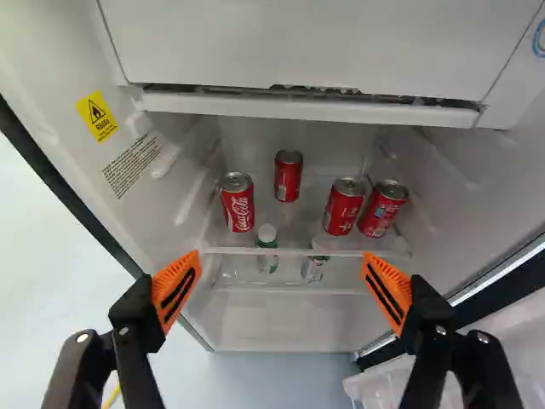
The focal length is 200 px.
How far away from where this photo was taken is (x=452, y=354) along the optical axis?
101 millimetres

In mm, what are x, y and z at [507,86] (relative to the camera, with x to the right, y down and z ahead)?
(210, -118, 180)

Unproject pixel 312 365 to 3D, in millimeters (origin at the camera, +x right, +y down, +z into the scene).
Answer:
(91, 434, 575)

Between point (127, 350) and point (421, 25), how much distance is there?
0.279 meters

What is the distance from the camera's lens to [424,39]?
0.155 metres

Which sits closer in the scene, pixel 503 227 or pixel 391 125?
pixel 503 227

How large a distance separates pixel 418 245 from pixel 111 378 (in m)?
0.821

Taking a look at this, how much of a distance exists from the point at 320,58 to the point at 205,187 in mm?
299

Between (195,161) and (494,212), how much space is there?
1.375 ft

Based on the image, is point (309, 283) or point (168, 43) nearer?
point (168, 43)

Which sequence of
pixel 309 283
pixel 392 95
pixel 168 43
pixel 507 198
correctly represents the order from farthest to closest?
pixel 309 283
pixel 507 198
pixel 392 95
pixel 168 43

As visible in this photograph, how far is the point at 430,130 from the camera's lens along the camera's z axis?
0.325m

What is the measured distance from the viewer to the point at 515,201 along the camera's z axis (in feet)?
0.680

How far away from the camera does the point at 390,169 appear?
1.421 ft

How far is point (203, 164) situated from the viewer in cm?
38.9

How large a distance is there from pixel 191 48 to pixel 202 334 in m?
0.514

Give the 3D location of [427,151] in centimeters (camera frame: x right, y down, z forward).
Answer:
(23.7, -10.0, 32.6)

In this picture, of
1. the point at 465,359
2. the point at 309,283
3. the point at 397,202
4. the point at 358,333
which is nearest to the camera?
the point at 465,359

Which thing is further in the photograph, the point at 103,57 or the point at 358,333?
the point at 358,333

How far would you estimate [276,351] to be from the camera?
58.7 centimetres

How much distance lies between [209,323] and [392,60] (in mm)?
564

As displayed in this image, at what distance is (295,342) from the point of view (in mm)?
586

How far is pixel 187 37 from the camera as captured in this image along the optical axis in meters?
0.152
